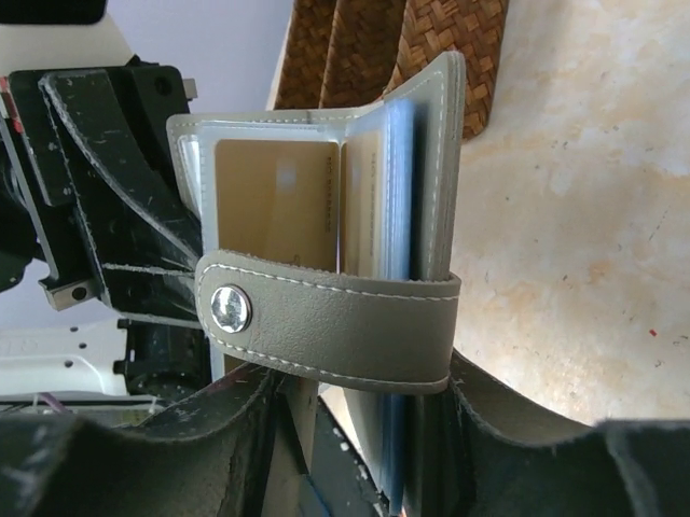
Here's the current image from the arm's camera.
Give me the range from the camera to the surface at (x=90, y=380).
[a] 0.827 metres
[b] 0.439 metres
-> [b] 0.439 metres
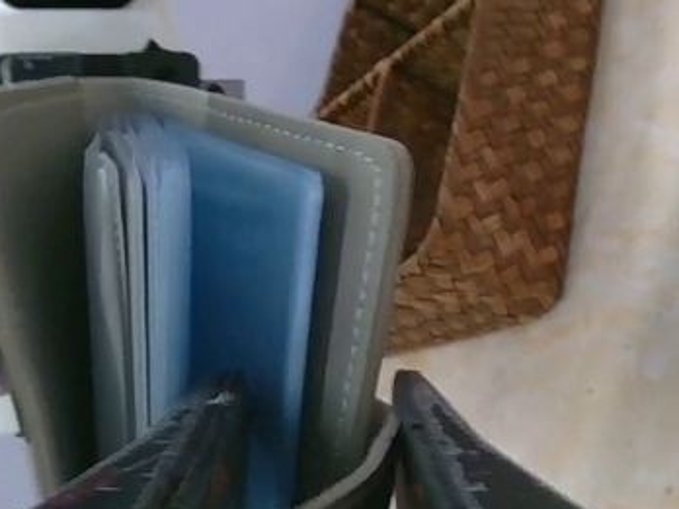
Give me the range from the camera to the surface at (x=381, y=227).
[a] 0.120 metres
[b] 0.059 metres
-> [a] 0.120 metres
